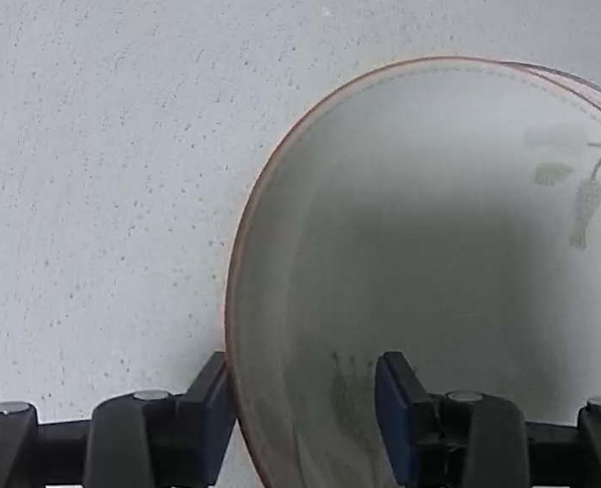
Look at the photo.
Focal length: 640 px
| the white counter at pixel <54, 67> camera range | 24.5 centimetres |
| the top plate at pixel <445, 229> distance from lens | 21.3 centimetres |
| distance camera to point <352, 132> | 19.1 centimetres |
| farther from lens, point <304, 149> or point <566, 238> | point <566, 238> |
| camera depth of point <366, 293> | 20.2 centimetres |
| est. distance the white counter at pixel <54, 67> to the top plate at pixel <445, 229> | 16.9 centimetres |
